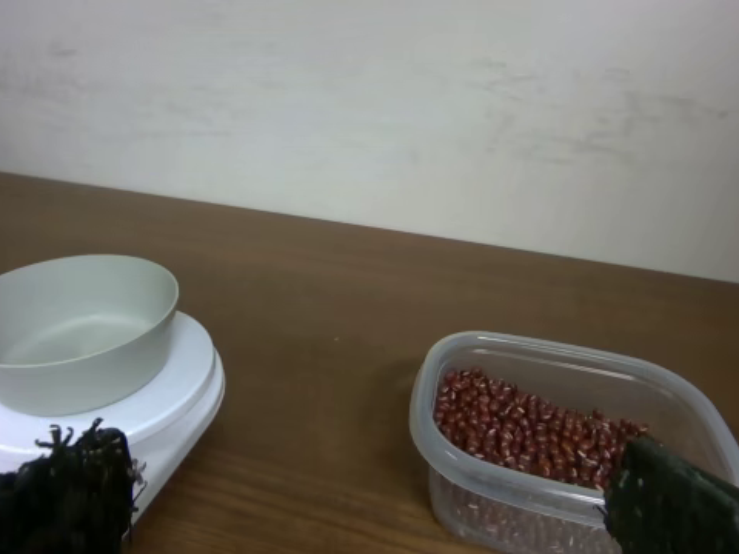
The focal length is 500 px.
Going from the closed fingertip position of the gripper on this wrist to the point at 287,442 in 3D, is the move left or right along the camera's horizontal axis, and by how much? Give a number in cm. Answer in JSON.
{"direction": "left", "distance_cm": 5.5}

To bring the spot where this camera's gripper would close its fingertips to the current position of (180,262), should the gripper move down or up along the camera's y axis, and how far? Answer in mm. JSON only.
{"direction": "up", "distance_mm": 50}

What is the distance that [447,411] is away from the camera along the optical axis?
0.280m

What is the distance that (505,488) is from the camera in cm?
21.9

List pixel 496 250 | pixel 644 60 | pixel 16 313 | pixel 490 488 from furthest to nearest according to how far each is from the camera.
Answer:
pixel 496 250, pixel 644 60, pixel 16 313, pixel 490 488

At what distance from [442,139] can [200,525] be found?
1.488ft

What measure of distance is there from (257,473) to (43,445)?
0.375ft

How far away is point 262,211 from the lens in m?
0.662

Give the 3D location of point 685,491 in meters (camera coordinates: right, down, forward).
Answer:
(0.048, 0.033, 0.074)

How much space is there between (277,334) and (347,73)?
0.315 meters

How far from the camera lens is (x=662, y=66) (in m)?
0.486

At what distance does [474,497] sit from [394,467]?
0.079m

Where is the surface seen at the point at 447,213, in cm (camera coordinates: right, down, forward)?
(9.5, -7.8, 60.8)

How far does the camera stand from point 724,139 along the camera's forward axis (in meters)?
0.501

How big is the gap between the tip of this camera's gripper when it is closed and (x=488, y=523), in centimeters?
18.9

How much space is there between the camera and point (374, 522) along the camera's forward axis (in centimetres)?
27.7

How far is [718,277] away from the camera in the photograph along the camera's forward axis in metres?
0.565

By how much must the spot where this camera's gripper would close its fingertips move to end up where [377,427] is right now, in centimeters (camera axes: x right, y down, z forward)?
(0.4, 6.7, 24.5)

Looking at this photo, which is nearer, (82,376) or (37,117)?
(82,376)

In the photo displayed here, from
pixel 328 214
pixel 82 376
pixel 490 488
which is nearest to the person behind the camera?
pixel 490 488

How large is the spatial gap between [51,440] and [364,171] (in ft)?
1.430

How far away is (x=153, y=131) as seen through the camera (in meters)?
0.651

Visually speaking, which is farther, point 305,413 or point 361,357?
point 361,357

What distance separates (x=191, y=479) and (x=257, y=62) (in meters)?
0.467

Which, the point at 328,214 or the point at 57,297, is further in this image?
the point at 328,214

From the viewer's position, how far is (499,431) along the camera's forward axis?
0.895 feet

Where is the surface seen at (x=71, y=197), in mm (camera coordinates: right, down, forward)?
(-393, -105, 663)
